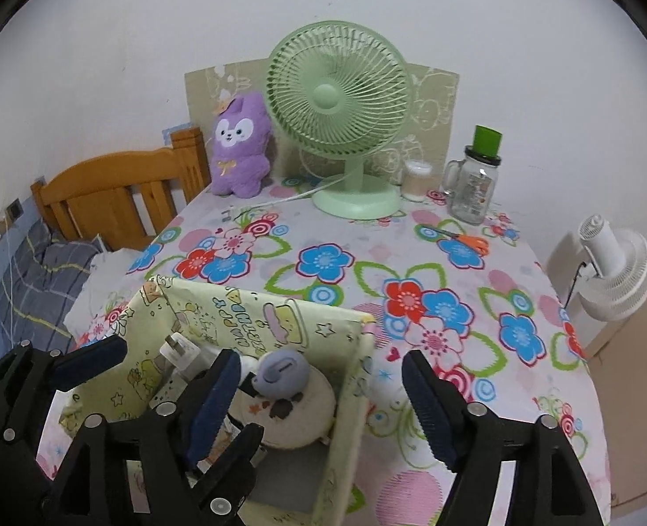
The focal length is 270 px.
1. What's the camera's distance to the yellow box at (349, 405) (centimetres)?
Roughly 13.3 cm.
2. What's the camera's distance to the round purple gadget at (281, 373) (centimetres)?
Roughly 18.7 cm.
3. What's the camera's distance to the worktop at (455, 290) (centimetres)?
Roughly 33.3 cm.
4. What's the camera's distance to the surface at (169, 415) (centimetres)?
Roughly 6.4 cm.
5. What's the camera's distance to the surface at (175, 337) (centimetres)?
Roughly 21.3 cm.
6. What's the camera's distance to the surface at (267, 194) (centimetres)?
Roughly 54.1 cm.
